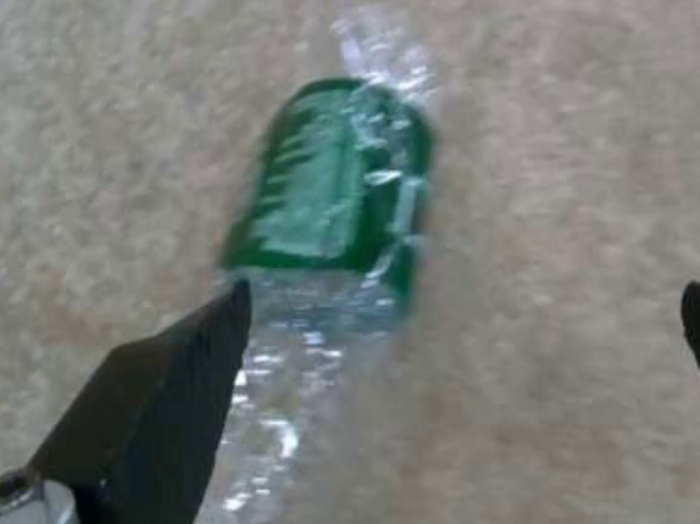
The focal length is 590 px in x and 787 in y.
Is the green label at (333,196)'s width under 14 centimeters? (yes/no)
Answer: yes
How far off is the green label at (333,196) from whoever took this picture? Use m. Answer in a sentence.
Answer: In camera coordinates, the green label at (333,196) has a depth of 0.20 meters.
